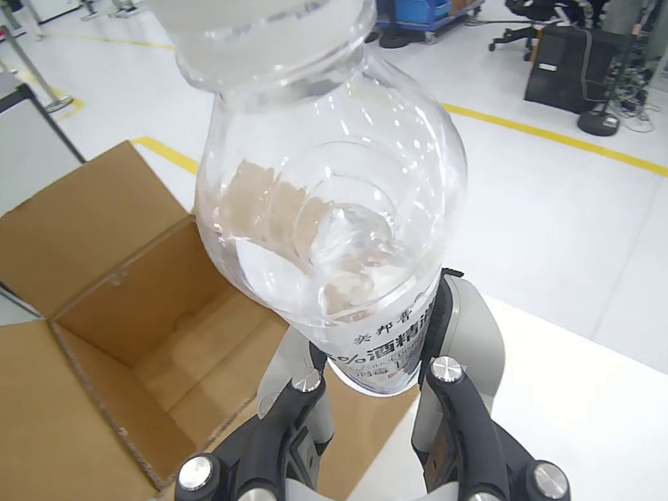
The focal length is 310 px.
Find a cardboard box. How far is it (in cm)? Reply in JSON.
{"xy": [148, 359], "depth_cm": 49.9}
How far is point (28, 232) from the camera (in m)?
0.345
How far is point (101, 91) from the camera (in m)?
2.602
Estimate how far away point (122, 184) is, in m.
0.397
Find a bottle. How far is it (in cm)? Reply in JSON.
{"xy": [330, 187], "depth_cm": 6.0}
